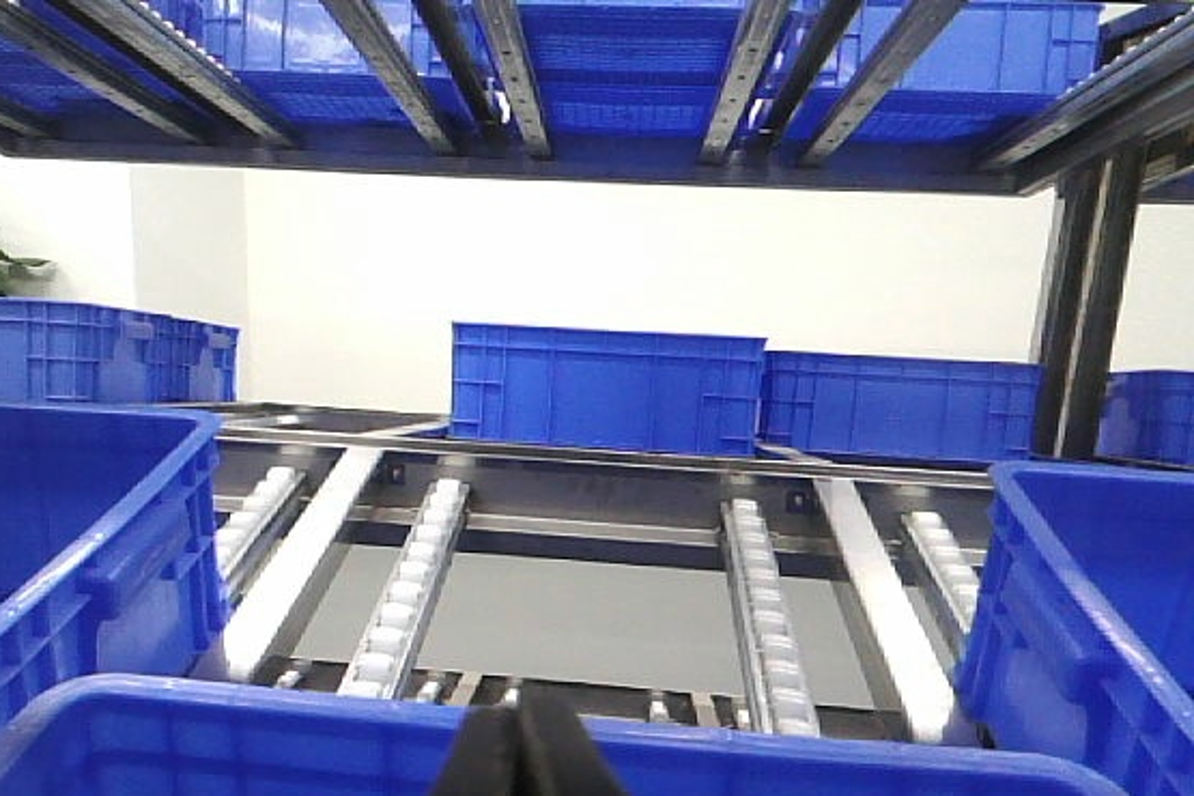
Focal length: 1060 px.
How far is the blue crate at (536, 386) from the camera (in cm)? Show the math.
Physical size ≈ 42.2 cm
Opposite edges: (454, 382), (755, 397)
Apparent size = √((755 − 454)² + (397 − 382)²) = 301 px
Depth = focal length × physical size ÷ apparent size = 1060 × 42.2 ÷ 301 = 148.6 cm
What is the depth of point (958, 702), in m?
0.726
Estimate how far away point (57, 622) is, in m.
0.546
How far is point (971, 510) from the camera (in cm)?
107.9
